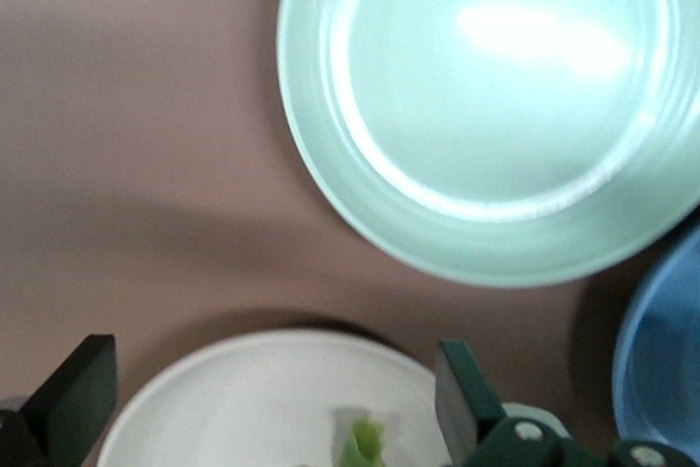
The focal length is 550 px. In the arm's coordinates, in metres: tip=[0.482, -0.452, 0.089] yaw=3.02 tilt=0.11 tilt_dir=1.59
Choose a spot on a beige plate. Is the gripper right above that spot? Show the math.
Beige plate: pixel (211, 414)
Where the gripper would land: (286, 252)
Offset right in the picture ≈ -0.040 m
Offset up in the picture ≈ -0.083 m
Picture right, in the arm's axes = (cos(yaw), sin(yaw)) = (cos(3.02), sin(3.02)) = (-0.993, 0.121)
Picture up, in the arm's axes = (-sin(yaw), cos(yaw)) = (-0.121, -0.993)
Move = offset right × picture right + offset up × picture up = -0.040 × (-0.993, 0.121) + (-0.083) × (-0.121, -0.993) = (0.050, 0.078) m
New position = tip + move = (0.482, -0.452) + (0.050, 0.078) = (0.532, -0.374) m
Distance to move = √(0.050² + 0.078²) = 0.093 m
Lined up (within 0.02 m)? 0.093 ≥ 0.02, so no
